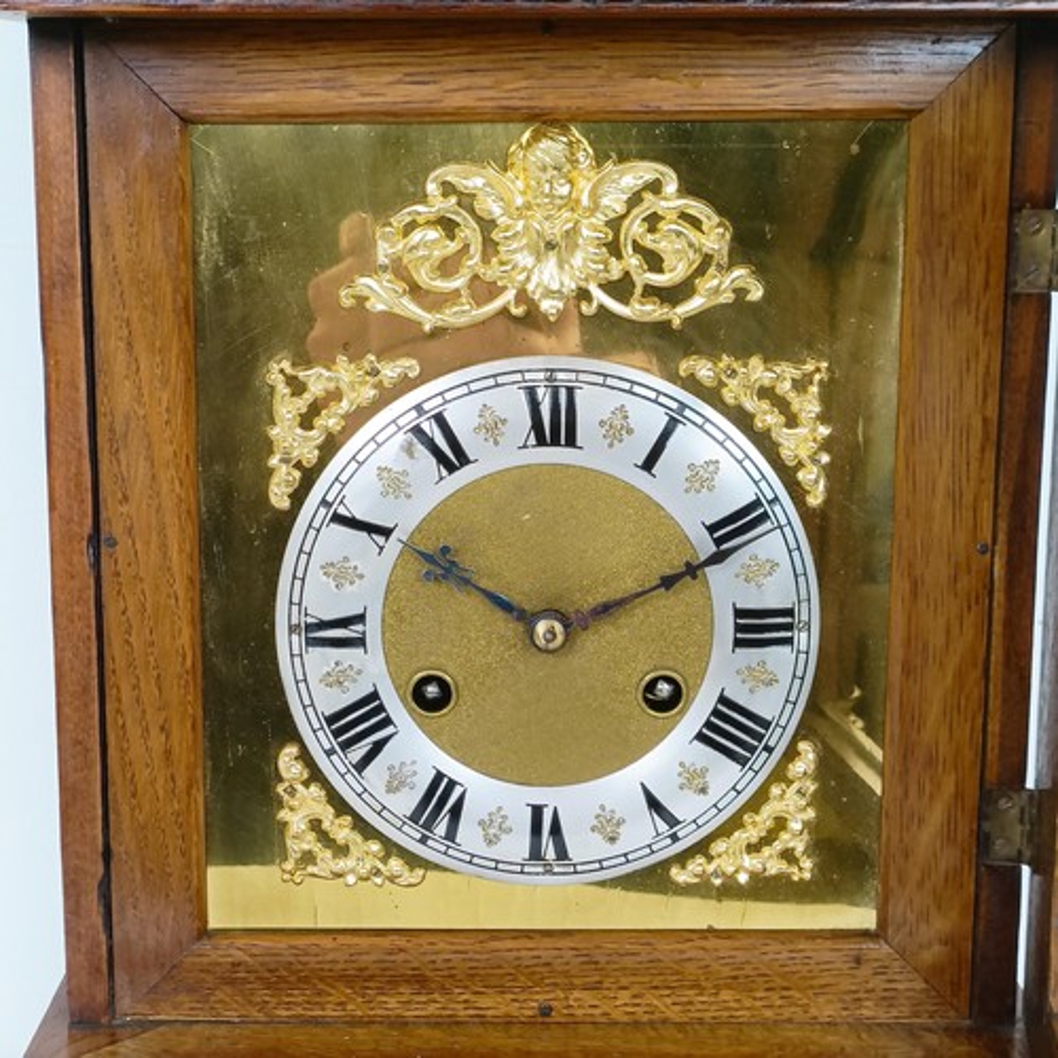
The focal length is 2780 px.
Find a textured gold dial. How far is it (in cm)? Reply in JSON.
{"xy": [566, 576], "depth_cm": 79.1}
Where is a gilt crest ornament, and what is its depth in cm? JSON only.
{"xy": [553, 242], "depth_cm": 77.8}
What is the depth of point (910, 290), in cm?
77.7
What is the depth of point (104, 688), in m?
0.792
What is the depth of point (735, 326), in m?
0.782
